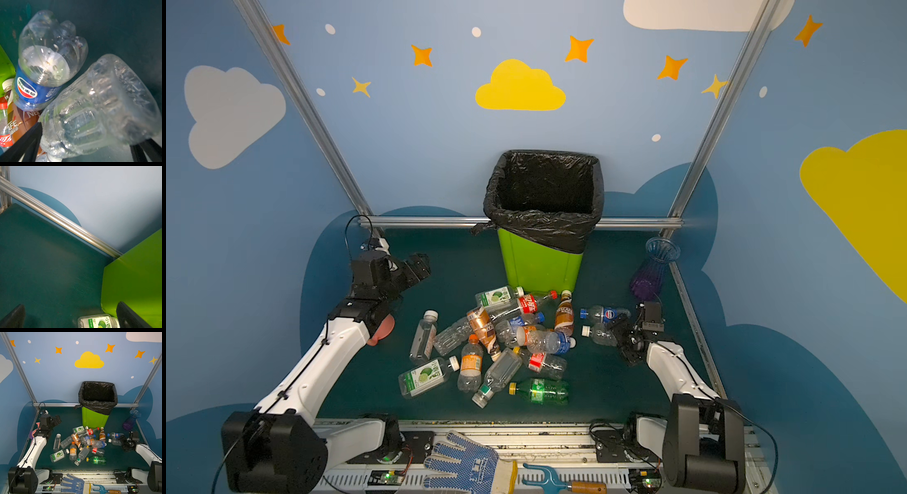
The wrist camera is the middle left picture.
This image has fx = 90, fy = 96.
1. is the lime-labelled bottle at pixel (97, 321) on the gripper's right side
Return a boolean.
true
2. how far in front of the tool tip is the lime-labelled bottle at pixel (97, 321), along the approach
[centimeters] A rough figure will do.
11
